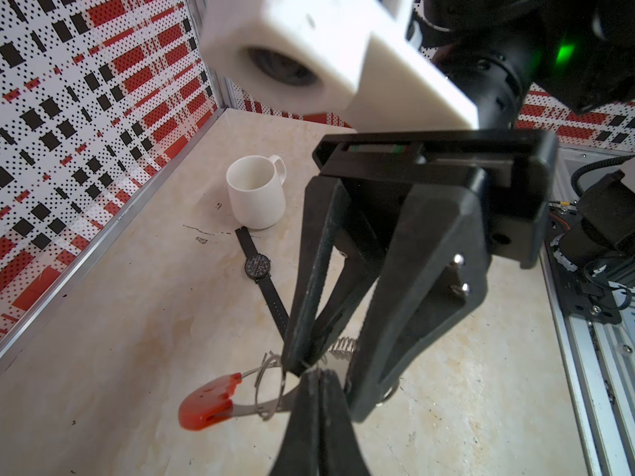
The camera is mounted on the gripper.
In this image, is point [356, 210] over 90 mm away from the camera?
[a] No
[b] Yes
[b] Yes
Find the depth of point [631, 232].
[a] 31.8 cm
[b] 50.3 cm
[a] 31.8 cm
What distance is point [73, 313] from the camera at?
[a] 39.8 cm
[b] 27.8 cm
[a] 39.8 cm
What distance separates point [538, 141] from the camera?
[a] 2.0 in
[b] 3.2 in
[b] 3.2 in
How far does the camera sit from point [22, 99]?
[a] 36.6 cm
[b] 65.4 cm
[a] 36.6 cm
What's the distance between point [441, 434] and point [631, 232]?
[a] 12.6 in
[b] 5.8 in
[a] 12.6 in
